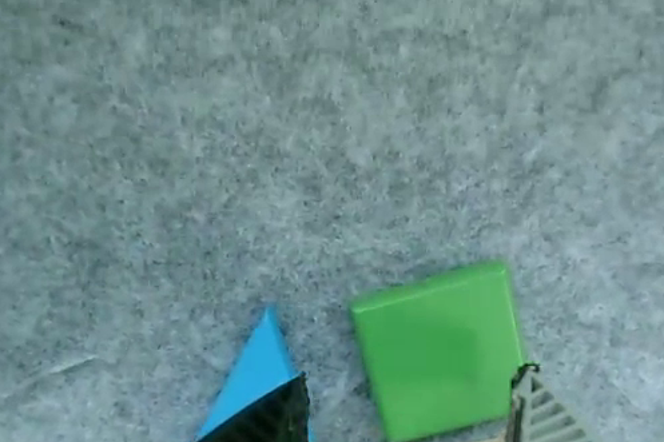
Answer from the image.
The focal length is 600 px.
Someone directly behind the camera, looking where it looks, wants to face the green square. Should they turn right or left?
Right.
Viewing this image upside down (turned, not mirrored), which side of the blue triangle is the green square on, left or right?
Left.
